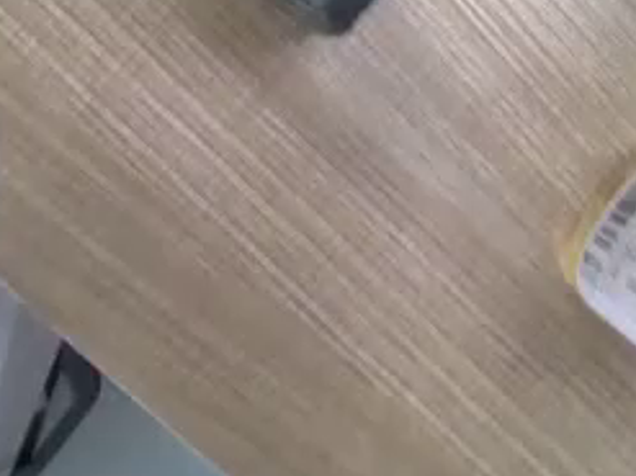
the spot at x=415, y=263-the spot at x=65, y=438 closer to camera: spot at x=415, y=263
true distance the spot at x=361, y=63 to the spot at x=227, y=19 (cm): 4.4
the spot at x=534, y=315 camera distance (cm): 29.1
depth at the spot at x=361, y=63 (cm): 26.4
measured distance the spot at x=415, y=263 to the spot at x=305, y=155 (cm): 5.2
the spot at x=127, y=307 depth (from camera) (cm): 27.8
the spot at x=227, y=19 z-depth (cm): 25.7
